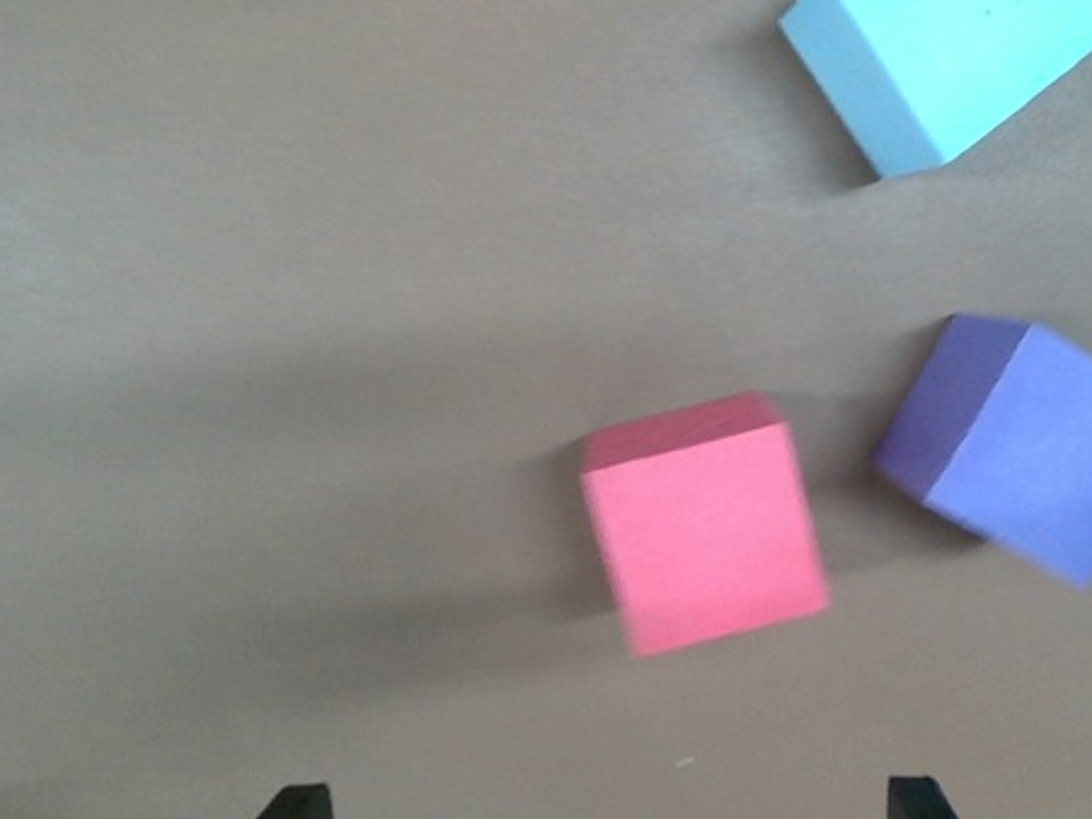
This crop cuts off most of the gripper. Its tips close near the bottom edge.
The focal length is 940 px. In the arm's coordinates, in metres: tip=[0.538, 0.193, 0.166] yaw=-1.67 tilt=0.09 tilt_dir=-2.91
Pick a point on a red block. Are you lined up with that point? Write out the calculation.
Red block: pixel (705, 531)
Going straight down, the gripper lands at: (621, 576)
Offset right in the picture ≈ 0.025 m
Offset up in the picture ≈ 0.014 m
Picture right, in the arm's axes = (cos(yaw), sin(yaw)) = (cos(-1.67), sin(-1.67)) = (-0.099, -0.995)
Picture up, in the arm's axes = (-sin(yaw), cos(yaw)) = (0.995, -0.099)
Move = offset right × picture right + offset up × picture up = 0.025 × (-0.099, -0.995) + 0.014 × (0.995, -0.099) = (0.011, -0.026) m
New position = tip + move = (0.538, 0.193) + (0.011, -0.026) = (0.549, 0.167) m
Length of the move = √(0.011² + (-0.026)²) = 0.028 m
Lined up (within 0.02 m)? 0.028 ≥ 0.02, so no
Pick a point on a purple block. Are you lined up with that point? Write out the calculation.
Purple block: pixel (1032, 449)
Going straight down, the gripper lands at: (621, 576)
Offset right in the picture ≈ 0.120 m
Offset up in the picture ≈ 0.037 m
Picture right, in the arm's axes = (cos(yaw), sin(yaw)) = (cos(-1.67), sin(-1.67)) = (-0.099, -0.995)
Picture up, in the arm's axes = (-sin(yaw), cos(yaw)) = (0.995, -0.099)
Move = offset right × picture right + offset up × picture up = 0.120 × (-0.099, -0.995) + 0.037 × (0.995, -0.099) = (0.025, -0.123) m
New position = tip + move = (0.538, 0.193) + (0.025, -0.123) = (0.563, 0.070) m
Length of the move = √(0.025² + (-0.123)²) = 0.126 m
Lined up (within 0.02 m)? 0.126 ≥ 0.02, so no
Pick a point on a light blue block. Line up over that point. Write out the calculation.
Light blue block: pixel (952, 15)
Going straight down, the gripper lands at: (621, 576)
Offset right in the picture ≈ 0.090 m
Offset up in the picture ≈ 0.155 m
Picture right, in the arm's axes = (cos(yaw), sin(yaw)) = (cos(-1.67), sin(-1.67)) = (-0.099, -0.995)
Picture up, in the arm's axes = (-sin(yaw), cos(yaw)) = (0.995, -0.099)
Move = offset right × picture right + offset up × picture up = 0.090 × (-0.099, -0.995) + 0.155 × (0.995, -0.099) = (0.145, -0.105) m
New position = tip + move = (0.538, 0.193) + (0.145, -0.105) = (0.683, 0.088) m
Length of the move = √(0.145² + (-0.105)²) = 0.179 m
Lined up to begin with (within 0.02 m)? 0.179 ≥ 0.02, so no
